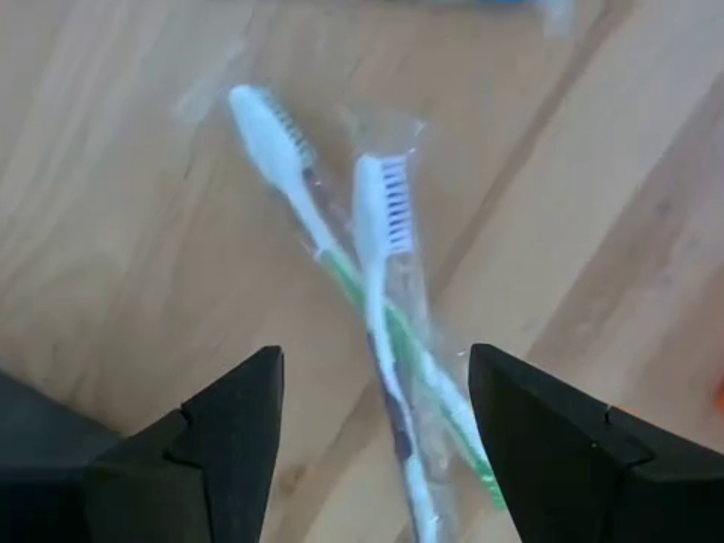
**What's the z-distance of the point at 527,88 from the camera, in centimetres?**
approx. 16.0 centimetres

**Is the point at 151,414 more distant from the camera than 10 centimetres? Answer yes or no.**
yes

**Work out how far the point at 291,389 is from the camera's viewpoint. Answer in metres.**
approx. 0.177 metres

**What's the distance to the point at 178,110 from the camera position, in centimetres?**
approx. 14.6 centimetres

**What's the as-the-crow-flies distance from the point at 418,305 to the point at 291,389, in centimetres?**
approx. 5.5 centimetres

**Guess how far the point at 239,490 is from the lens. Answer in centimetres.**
approx. 7.1 centimetres

